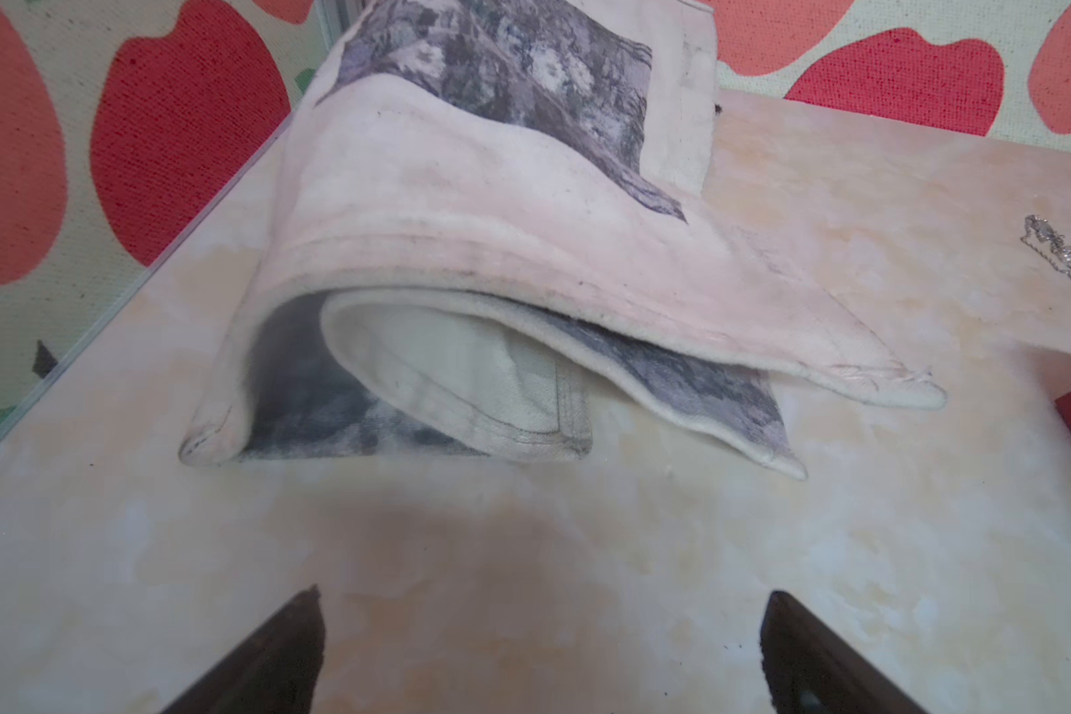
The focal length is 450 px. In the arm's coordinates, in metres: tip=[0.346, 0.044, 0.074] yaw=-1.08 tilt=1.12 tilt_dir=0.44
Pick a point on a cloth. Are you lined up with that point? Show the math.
Cloth: at (502, 245)
Going straight down, the gripper lands at: (527, 647)
Offset right in the picture ~ -0.013 m
Offset up in the picture ~ 0.074 m
Picture right, in the arm's axes = (cos(yaw), sin(yaw)) = (cos(-1.08), sin(-1.08)) = (0.471, -0.882)
Picture up, in the arm's axes = (-sin(yaw), cos(yaw)) = (0.882, 0.471)
Move = offset right * picture right + offset up * picture up = -0.013 * (0.471, -0.882) + 0.074 * (0.882, 0.471) = (0.059, 0.046) m
Goal = tip + move = (0.346, 0.044) + (0.059, 0.046) = (0.405, 0.090) m
Length of the move = sqrt(0.059**2 + 0.046**2) = 0.075 m
Lined up (within 0.02 m)? 0.075 >= 0.02, so no
